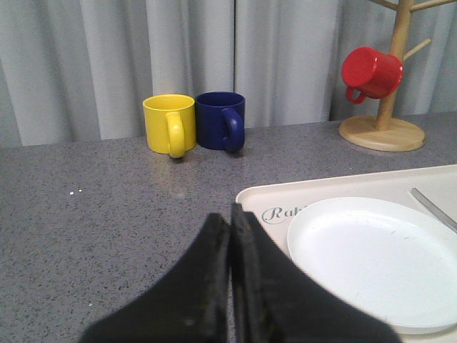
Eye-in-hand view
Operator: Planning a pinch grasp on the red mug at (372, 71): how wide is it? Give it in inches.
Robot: Maybe 3.6in.
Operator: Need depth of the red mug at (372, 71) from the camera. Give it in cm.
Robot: Its depth is about 53.3cm.
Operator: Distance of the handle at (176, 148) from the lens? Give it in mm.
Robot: Roughly 553mm.
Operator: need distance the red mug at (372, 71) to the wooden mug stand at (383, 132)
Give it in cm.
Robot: roughly 15.6cm
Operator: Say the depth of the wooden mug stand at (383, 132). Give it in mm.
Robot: About 646mm.
